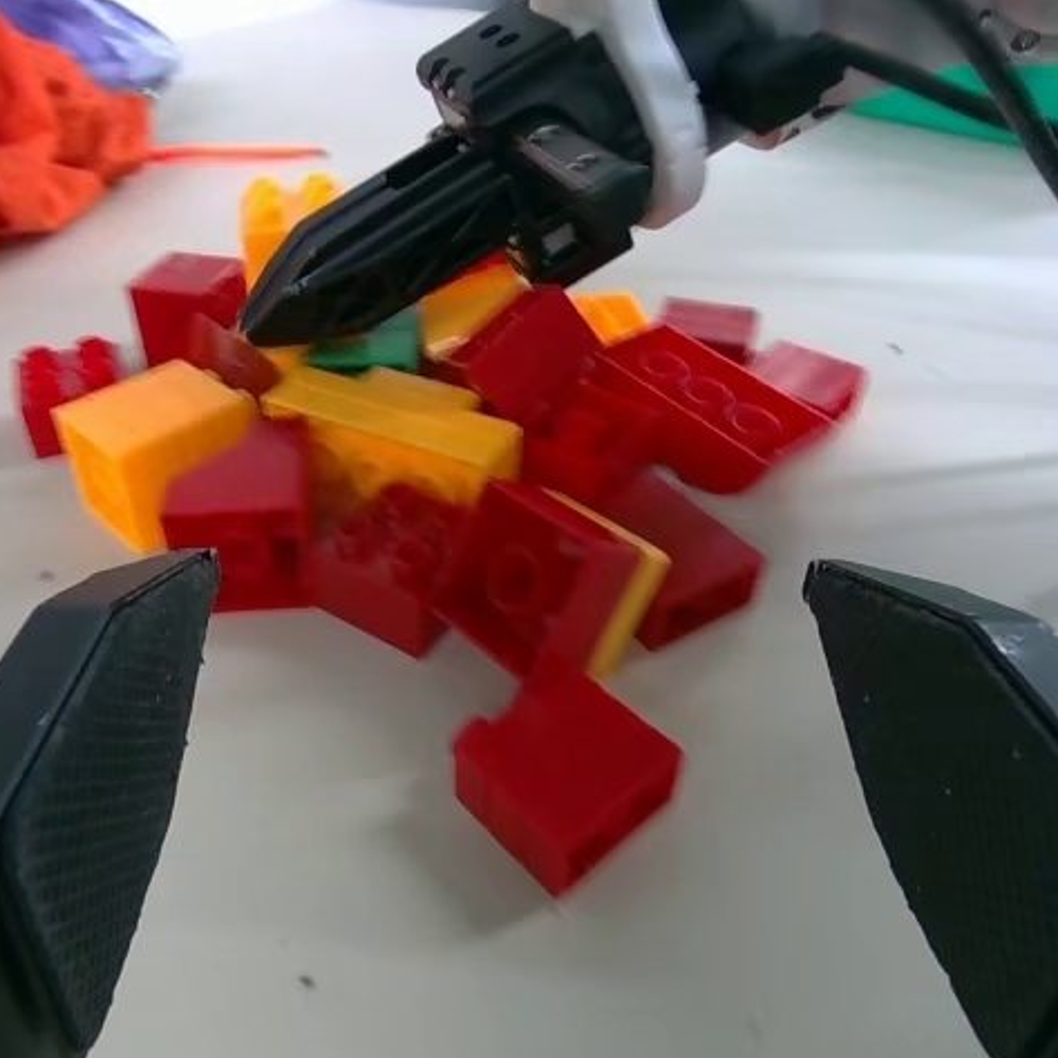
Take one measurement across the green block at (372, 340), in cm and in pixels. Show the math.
Real size ≈ 2.7 cm
Edges: (315, 343), (420, 339)
Size in pixels = √((420 − 315)² + (343 − 339)²) = 105 px
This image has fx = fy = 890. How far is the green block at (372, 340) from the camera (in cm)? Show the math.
Depth = focal length × real size ÷ size in pixels = 890 × 2.7 ÷ 105 = 22.9 cm
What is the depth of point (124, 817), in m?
0.074
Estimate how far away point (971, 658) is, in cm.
7.3
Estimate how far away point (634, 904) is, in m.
0.151
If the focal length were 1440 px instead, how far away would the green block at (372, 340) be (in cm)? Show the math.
Depth = focal length × real size ÷ size in pixels = 1440 × 2.7 ÷ 105 = 37.0 cm
